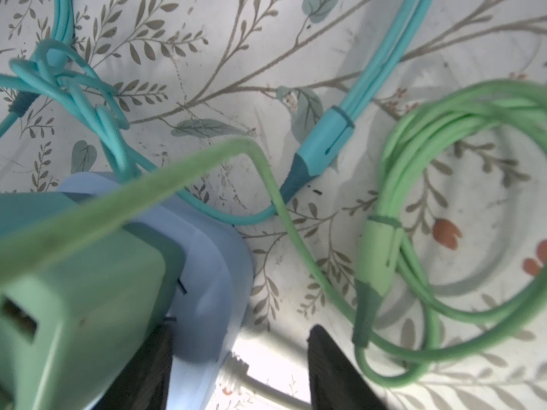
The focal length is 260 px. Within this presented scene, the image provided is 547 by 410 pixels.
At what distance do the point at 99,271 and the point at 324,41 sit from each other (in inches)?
4.34

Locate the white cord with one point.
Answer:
[266, 391]

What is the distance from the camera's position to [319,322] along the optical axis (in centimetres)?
11.5

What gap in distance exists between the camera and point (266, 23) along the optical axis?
0.365 ft

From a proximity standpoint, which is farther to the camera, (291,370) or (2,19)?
(2,19)

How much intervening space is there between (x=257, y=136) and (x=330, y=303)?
73 mm

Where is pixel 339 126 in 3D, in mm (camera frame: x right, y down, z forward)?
(23, -27, 97)

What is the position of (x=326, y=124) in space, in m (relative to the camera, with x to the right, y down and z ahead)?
(0.018, -0.028, 0.097)

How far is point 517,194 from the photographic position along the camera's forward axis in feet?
0.321

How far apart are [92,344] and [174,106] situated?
0.100 meters

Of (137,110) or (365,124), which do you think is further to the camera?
(137,110)

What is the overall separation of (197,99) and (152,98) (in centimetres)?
2.6

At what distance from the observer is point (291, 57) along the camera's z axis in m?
0.110

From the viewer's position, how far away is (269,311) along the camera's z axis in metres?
0.119

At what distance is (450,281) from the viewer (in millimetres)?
104

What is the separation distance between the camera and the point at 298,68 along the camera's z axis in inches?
4.32

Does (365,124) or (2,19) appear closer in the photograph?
(365,124)

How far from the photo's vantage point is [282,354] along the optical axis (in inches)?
4.68
